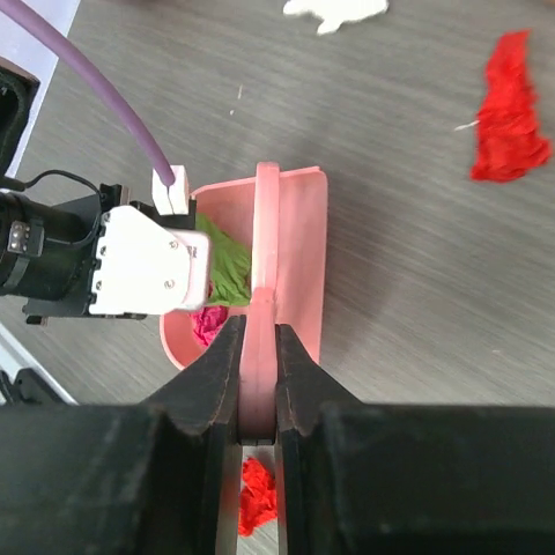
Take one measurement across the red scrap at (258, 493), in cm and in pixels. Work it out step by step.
True span ≈ 5.0 cm
Edges: (257, 527), (259, 461)
Span in the image = √((259 − 257)² + (527 − 461)²) = 66 px
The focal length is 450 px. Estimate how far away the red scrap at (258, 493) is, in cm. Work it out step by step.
Depth = focal length × true span ÷ span in the image = 450 × 5.0 ÷ 66 = 34.1 cm
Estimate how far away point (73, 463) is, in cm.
3.2
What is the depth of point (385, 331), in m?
0.311
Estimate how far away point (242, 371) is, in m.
0.102
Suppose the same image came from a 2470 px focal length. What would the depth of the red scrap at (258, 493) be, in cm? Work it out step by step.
Depth = focal length × true span ÷ span in the image = 2470 × 5.0 ÷ 66 = 187.1 cm
